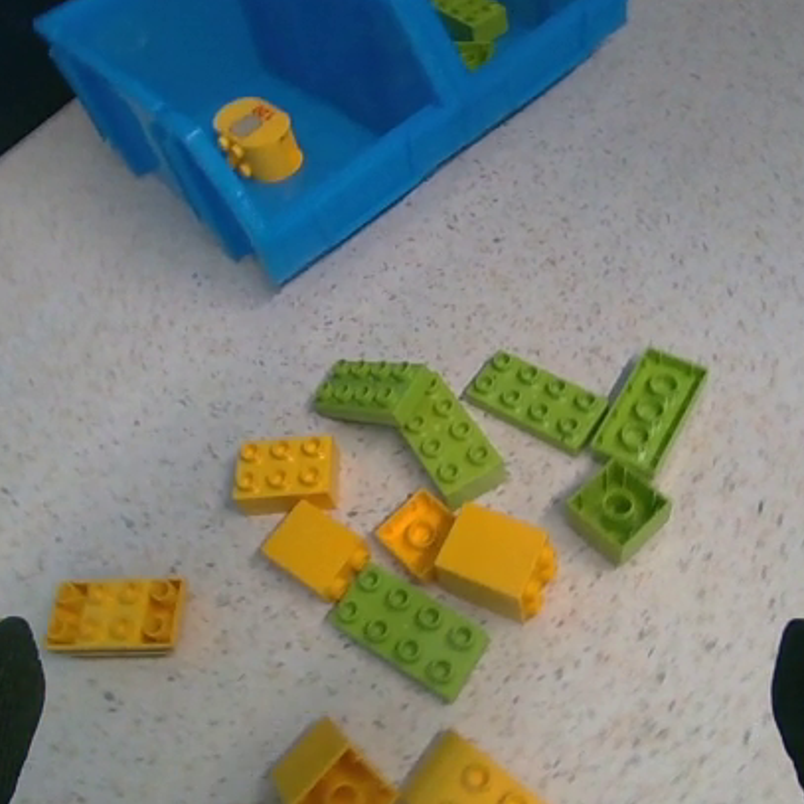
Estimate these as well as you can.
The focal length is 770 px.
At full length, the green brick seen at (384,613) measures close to 0.064 m.
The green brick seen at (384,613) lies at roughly 0.332 m from the camera.
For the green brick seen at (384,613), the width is 0.033 m.
